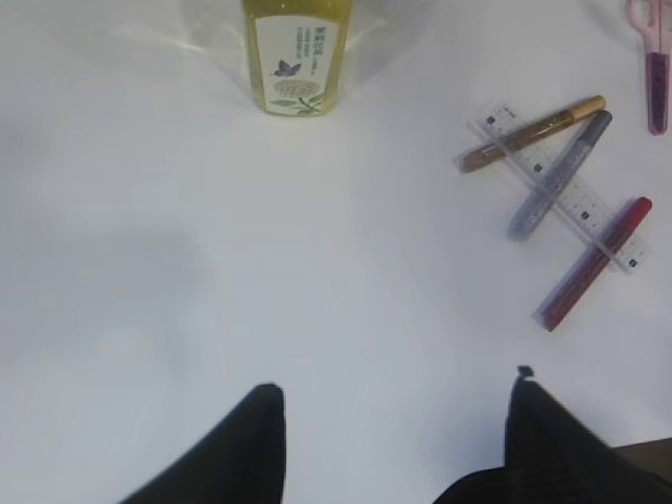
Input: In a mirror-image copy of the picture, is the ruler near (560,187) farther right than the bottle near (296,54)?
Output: no
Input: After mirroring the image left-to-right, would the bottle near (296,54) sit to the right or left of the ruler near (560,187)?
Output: right
